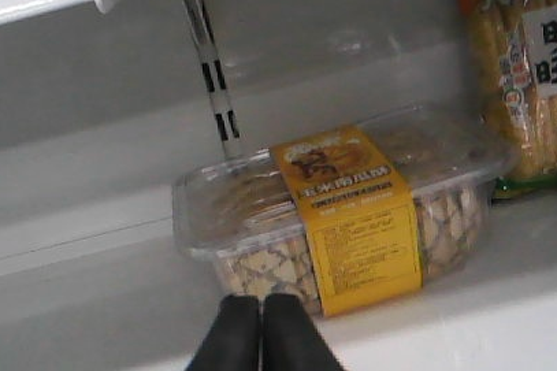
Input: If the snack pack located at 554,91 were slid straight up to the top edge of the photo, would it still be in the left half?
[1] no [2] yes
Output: [1]
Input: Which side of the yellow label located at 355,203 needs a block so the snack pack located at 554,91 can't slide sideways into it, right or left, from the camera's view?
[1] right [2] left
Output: [1]
